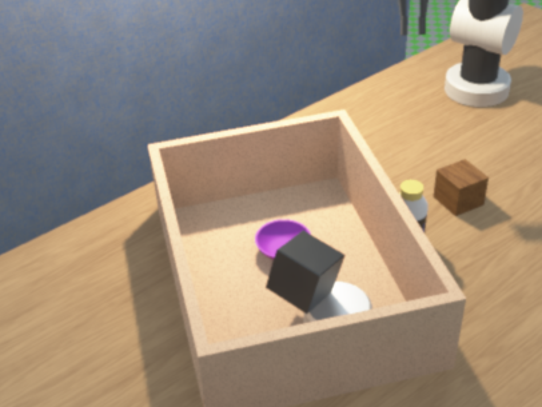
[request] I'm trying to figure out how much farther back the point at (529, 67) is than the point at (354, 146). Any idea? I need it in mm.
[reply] 365 millimeters
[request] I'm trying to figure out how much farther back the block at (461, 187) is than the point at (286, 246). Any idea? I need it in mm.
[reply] 179 millimeters
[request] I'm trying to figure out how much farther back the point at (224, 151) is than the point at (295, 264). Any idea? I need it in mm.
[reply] 214 millimeters
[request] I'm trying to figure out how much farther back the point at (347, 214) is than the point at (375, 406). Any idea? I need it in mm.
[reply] 254 millimeters
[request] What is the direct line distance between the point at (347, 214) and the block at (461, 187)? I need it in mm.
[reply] 167 millimeters
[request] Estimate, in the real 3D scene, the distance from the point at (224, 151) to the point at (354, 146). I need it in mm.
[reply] 190 millimeters
